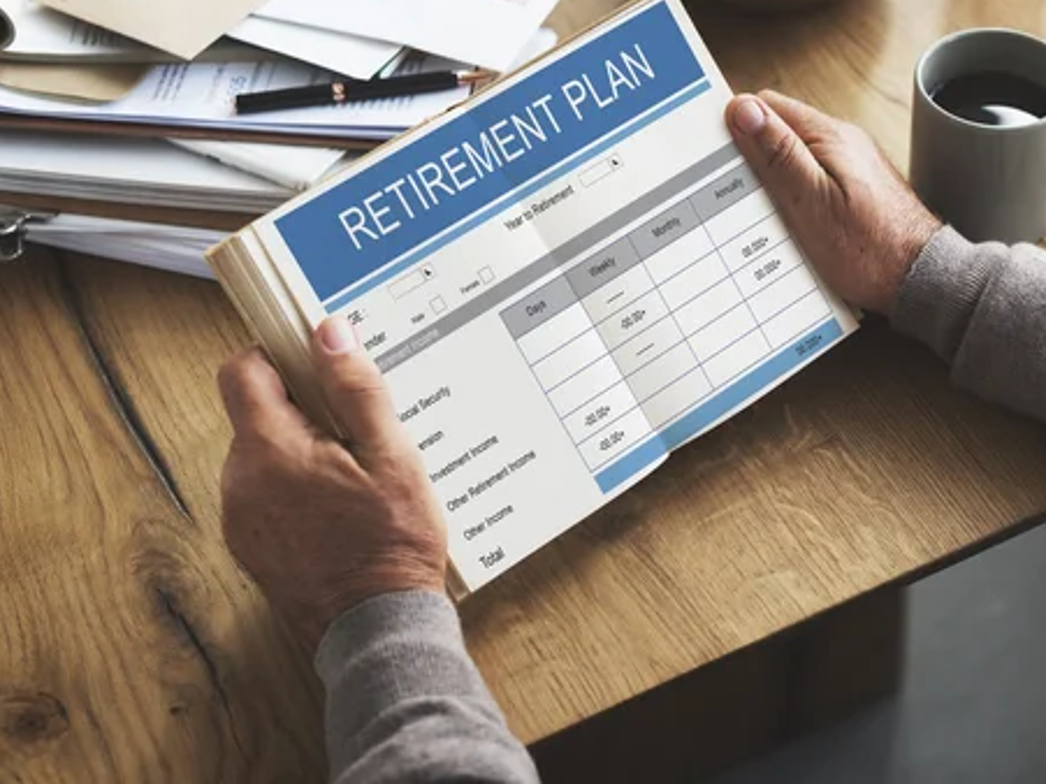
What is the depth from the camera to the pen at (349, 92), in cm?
99.8
